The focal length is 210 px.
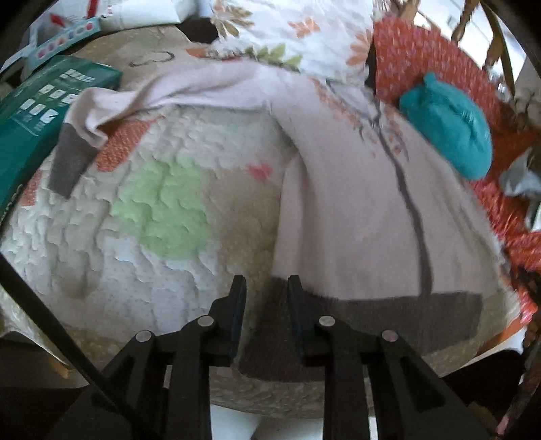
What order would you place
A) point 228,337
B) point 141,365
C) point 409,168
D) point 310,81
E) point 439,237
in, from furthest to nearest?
point 310,81 → point 409,168 → point 439,237 → point 228,337 → point 141,365

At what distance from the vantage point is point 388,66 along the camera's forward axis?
16.27 inches

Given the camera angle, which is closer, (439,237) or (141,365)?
(141,365)

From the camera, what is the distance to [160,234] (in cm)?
13.6

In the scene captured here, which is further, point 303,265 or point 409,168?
point 409,168

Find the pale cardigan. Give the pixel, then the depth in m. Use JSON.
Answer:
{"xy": [352, 210], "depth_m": 0.195}

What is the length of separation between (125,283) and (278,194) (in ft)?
0.469

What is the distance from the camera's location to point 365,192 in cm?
21.2

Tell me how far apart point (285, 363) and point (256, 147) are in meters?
0.205

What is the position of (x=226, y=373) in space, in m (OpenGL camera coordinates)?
(-0.026, -0.093, -0.107)

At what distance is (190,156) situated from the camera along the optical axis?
0.181m

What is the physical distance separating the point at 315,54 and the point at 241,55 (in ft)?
0.566

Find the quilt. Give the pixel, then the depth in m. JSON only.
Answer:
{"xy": [159, 217], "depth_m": 0.141}

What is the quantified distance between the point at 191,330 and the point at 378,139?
37.6 centimetres

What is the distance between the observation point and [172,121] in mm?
200

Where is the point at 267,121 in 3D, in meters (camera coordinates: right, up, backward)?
(0.000, 0.140, -0.252)

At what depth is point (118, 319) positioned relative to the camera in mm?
101

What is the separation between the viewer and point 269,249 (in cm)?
15.5

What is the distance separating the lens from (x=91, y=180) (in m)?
0.137
